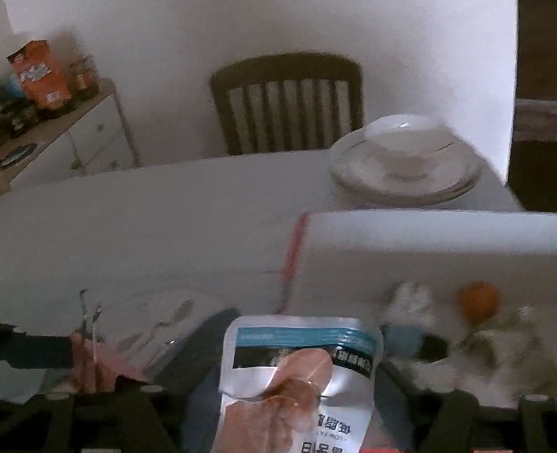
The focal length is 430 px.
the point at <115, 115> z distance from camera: 1.36 m.
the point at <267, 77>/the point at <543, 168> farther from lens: The point at <543, 168>.
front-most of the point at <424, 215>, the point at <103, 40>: The point at <424, 215>.
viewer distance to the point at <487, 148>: 1.31 m.
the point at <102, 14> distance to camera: 1.20 m.
